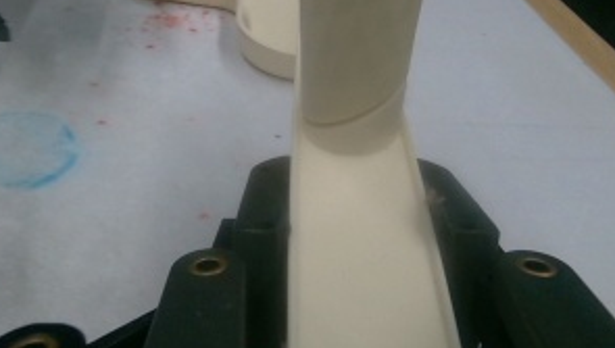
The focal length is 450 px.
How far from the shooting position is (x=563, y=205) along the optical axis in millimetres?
245

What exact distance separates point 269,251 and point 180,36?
0.758 ft

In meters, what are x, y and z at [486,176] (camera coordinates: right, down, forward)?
(0.099, 0.001, 0.248)

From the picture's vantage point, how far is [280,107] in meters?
0.250

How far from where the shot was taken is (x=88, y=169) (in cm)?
19.5

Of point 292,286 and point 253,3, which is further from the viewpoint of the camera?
point 253,3

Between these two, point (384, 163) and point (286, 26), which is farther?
point (286, 26)

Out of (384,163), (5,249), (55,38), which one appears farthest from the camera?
(55,38)

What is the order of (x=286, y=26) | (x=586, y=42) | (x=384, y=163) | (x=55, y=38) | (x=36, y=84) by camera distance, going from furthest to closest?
(x=586, y=42)
(x=286, y=26)
(x=55, y=38)
(x=36, y=84)
(x=384, y=163)

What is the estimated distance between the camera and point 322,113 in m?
0.100

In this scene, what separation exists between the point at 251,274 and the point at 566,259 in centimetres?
19.6

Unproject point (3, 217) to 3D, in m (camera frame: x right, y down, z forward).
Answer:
(-0.116, 0.017, 0.171)

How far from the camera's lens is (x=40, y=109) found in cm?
21.3

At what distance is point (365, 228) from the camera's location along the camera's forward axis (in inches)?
3.40

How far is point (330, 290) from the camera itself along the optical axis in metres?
0.078

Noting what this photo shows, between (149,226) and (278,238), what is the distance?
11.8cm

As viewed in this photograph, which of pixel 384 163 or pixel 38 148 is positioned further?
pixel 38 148

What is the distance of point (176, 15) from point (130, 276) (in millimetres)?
187

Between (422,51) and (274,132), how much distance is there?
15.2 cm

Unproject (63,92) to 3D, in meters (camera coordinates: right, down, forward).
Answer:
(-0.120, -0.040, 0.224)

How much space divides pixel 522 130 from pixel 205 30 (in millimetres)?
210

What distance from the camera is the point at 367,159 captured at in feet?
0.323

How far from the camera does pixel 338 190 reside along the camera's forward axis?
93 millimetres
